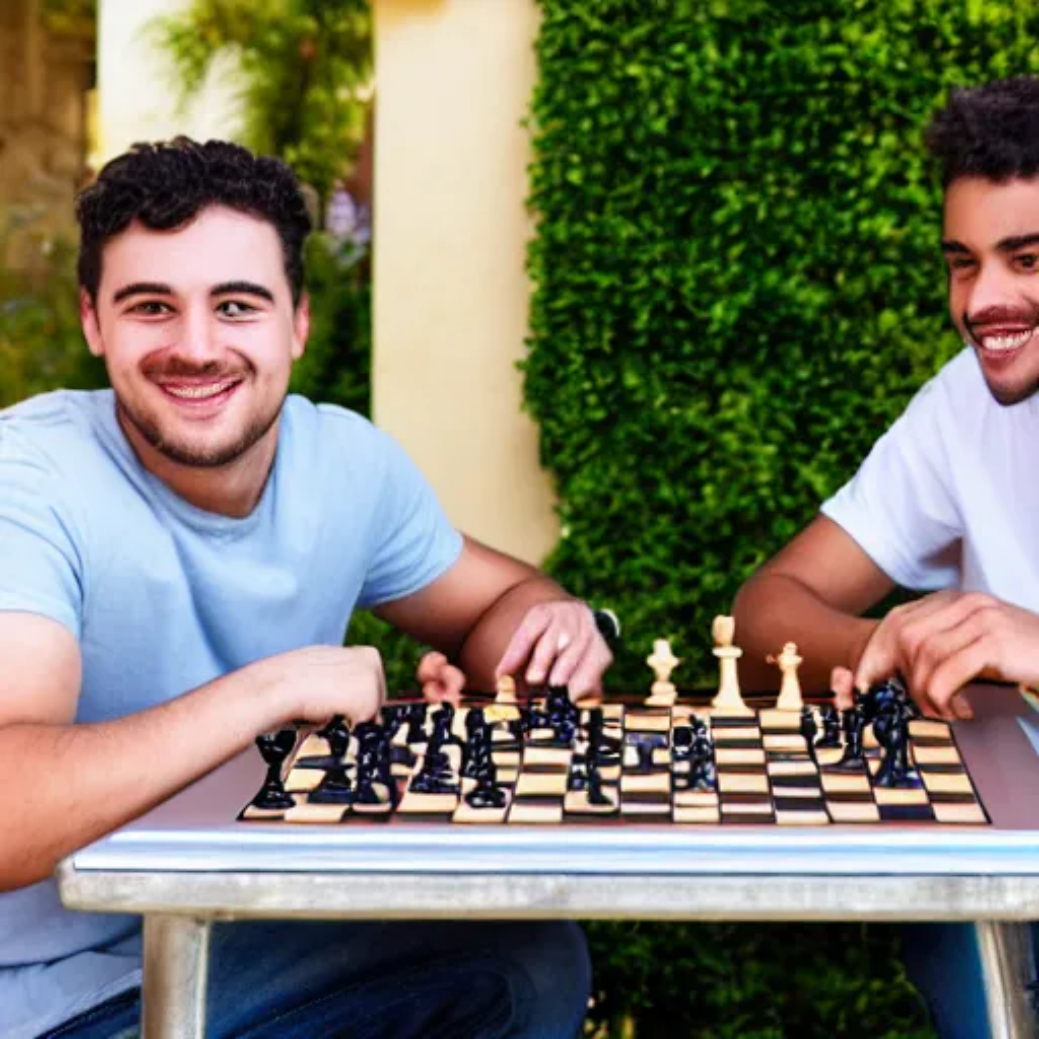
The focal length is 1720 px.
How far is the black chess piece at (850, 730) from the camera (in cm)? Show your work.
Edge pixels: (858, 698), (849, 770)
Real size ~ 9.3 cm
Apparent size = sqrt((858 - 849)**2 + (770 - 698)**2) = 73 px
Depth = focal length * real size / apparent size = 1720 * 9.3 / 73 = 219.1 cm
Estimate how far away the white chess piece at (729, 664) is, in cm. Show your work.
Edge pixels: (729, 615), (729, 714)
Real size ~ 15.8 cm
Apparent size = 714 - 615 = 99 px
Depth = focal length * real size / apparent size = 1720 * 15.8 / 99 = 274.5 cm
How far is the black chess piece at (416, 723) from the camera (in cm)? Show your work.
Edge pixels: (416, 703), (417, 743)
Real size ~ 5.7 cm
Apparent size = sqrt((417 - 416)**2 + (743 - 703)**2) = 40 px
Depth = focal length * real size / apparent size = 1720 * 5.7 / 40 = 245.1 cm
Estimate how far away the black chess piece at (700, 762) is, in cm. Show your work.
Edge pixels: (700, 725), (702, 790)
Real size ~ 7.9 cm
Apparent size = sqrt((702 - 700)**2 + (790 - 725)**2) = 65 px
Depth = focal length * real size / apparent size = 1720 * 7.9 / 65 = 209.0 cm
